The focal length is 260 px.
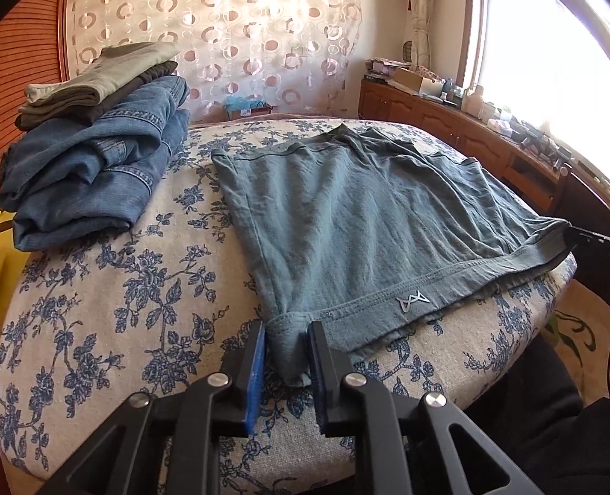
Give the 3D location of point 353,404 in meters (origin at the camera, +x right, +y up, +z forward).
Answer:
(0.015, -0.047, 0.067)

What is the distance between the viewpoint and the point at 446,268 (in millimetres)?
177

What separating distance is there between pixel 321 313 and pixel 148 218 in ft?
0.55

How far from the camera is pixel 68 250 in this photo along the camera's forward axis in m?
0.16

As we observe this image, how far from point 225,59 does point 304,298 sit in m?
2.07

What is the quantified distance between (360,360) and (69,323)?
187mm

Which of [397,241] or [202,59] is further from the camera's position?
[202,59]

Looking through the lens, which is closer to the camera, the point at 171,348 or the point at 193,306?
the point at 171,348

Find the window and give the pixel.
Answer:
(555, 77)

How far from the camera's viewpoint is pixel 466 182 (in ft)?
1.01

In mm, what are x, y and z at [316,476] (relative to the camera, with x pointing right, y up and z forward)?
(8, -104, 86)

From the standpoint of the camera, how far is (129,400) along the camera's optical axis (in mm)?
55

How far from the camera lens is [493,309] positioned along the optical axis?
159 mm

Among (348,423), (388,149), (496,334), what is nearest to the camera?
(348,423)

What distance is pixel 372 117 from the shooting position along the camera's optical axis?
6.566 ft

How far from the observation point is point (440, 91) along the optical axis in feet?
4.83

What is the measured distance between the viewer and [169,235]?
0.617 feet

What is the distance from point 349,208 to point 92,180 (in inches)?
8.48
